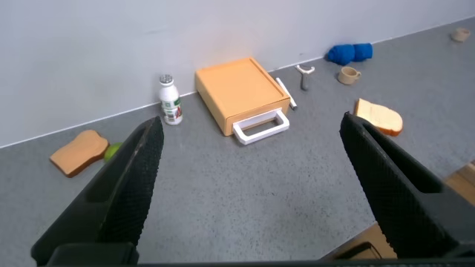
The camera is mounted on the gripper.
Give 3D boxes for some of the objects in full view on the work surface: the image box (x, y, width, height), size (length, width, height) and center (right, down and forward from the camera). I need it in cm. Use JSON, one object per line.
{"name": "white bottle", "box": [159, 74, 24, 51], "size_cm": [3.9, 3.9, 14.3], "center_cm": [-17.0, -7.5, 61.4]}
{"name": "orange box", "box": [195, 58, 95, 78], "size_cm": [21.8, 20.5, 7.9], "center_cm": [0.5, -10.6, 69.7]}

